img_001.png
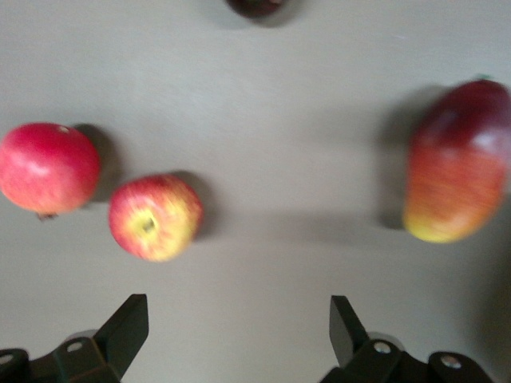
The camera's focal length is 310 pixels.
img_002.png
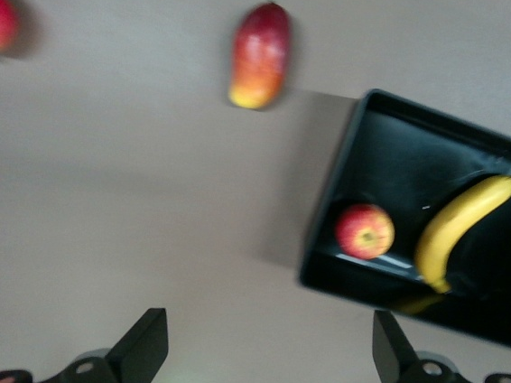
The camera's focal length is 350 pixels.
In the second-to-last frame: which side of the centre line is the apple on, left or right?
left
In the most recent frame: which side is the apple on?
right
